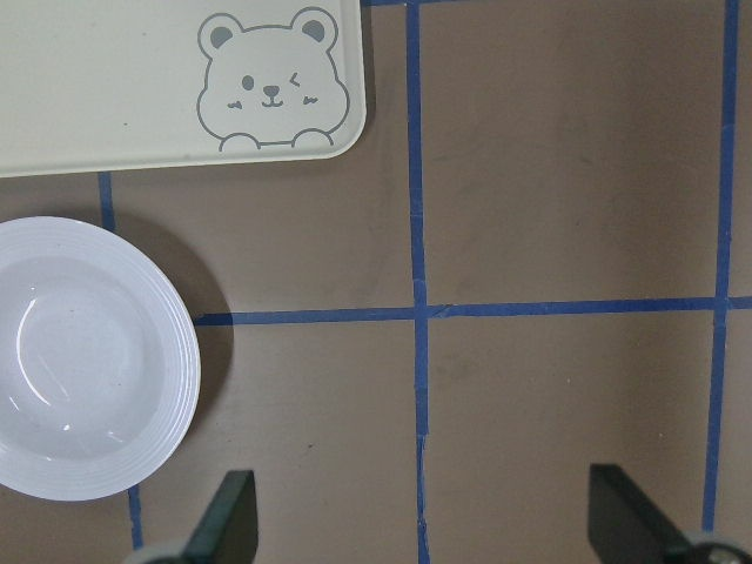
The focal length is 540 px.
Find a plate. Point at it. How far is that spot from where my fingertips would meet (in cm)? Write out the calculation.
Where the fingertips would meet: pixel (419, 482), depth ≈ 16.0 cm
Plate: pixel (100, 369), depth ≈ 43.8 cm
Ahead = object depth − fingertip depth = 43.8 − 16.0 = 27.8 cm
Right of the fingertips ≈ -23.9 cm
Down from the fingertips ≈ 1.4 cm
Distance = √(ahead² + right² + down²) = √(27.8² + (-23.9)² + 1.4²) = 36.7 cm
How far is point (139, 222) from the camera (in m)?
0.428
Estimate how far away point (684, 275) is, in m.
0.425
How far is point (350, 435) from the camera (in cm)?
44.7
